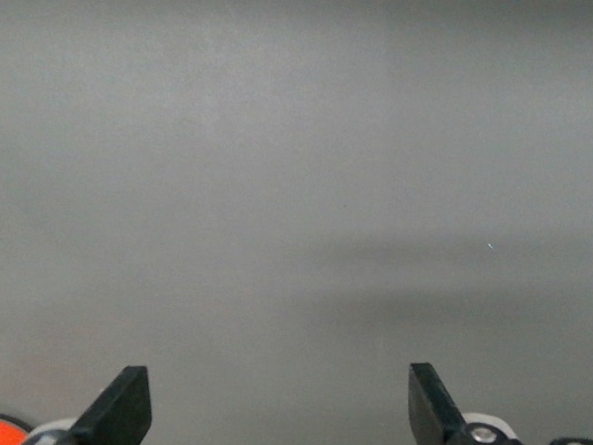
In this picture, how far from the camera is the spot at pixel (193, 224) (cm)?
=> ~56 cm
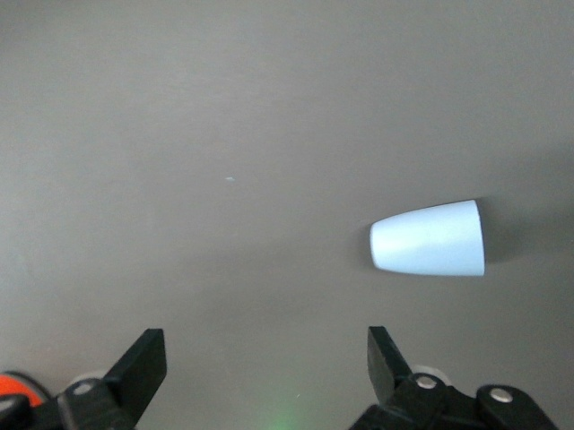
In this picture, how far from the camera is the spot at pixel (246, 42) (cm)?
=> ~40 cm
